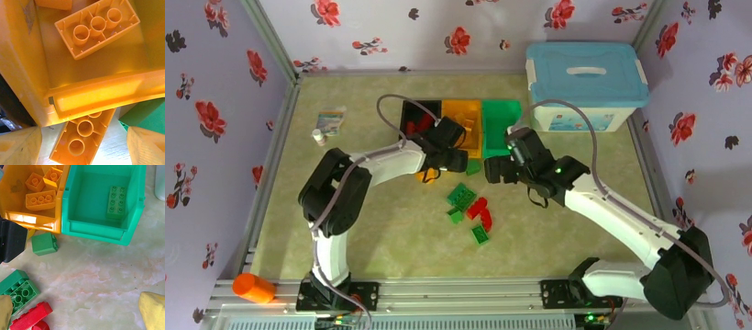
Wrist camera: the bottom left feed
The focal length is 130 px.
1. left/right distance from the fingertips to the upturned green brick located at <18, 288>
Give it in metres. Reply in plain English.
For the upturned green brick located at <18, 288>: 0.099 m to the left.
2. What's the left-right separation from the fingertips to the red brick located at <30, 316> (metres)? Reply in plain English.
Roughly 0.069 m to the left for the red brick located at <30, 316>.
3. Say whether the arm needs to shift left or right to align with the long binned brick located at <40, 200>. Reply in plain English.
From what I can see, left.
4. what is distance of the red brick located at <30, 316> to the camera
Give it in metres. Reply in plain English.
Maybe 0.213 m.
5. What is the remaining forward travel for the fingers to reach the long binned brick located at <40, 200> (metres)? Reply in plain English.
Close to 0.229 m.
